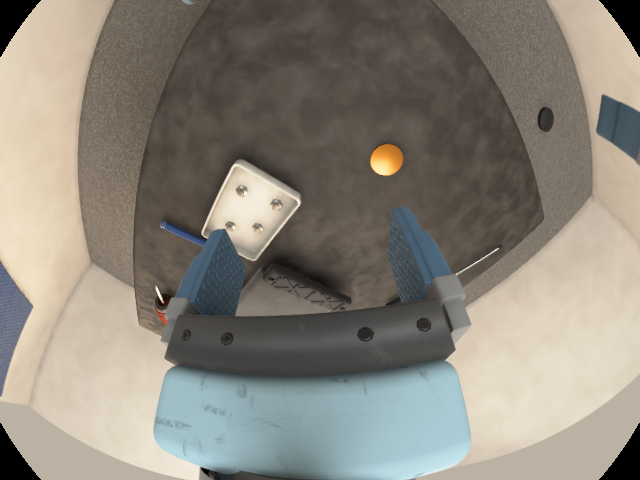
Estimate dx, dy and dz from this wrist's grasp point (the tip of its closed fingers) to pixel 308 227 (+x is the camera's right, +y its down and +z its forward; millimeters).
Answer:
(-15, -24, 269)

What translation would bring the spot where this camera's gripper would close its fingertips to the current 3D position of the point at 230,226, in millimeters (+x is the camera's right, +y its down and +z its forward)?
(-156, -26, 247)

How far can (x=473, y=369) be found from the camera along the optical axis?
175.5 cm

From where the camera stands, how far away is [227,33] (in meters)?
0.180

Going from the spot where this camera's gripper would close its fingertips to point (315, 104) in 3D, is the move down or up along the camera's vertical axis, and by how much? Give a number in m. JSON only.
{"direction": "up", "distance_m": 0.183}

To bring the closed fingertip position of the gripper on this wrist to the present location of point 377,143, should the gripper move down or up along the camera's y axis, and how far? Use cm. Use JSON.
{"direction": "up", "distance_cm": 14.3}

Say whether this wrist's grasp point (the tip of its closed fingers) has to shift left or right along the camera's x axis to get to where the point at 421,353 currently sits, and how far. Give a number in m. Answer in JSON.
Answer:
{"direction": "right", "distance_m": 0.034}

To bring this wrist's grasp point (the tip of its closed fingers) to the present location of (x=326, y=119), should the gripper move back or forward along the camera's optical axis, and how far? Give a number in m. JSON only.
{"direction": "forward", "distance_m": 0.143}

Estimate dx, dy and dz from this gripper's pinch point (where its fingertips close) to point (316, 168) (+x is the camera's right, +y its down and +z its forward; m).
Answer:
(0.001, -0.110, 0.193)

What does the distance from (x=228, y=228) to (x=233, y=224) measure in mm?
12

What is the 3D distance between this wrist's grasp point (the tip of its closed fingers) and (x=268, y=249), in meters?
0.319

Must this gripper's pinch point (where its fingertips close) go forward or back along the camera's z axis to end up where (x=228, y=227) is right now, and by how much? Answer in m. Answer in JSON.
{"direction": "forward", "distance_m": 0.247}

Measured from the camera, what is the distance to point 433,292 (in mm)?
74

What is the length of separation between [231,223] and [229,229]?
0.038ft

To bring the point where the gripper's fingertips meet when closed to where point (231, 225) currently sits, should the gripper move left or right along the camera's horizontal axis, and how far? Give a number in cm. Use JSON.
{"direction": "left", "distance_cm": 15.5}

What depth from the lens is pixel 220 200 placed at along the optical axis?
34.9 cm

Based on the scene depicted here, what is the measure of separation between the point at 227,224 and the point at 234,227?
0.014 meters

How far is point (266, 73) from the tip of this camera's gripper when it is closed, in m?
0.247

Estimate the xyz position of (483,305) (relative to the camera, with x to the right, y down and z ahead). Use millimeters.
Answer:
(1929, 773, 2044)

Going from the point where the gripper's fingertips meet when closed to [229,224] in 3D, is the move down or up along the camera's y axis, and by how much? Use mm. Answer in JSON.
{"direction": "up", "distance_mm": 30}
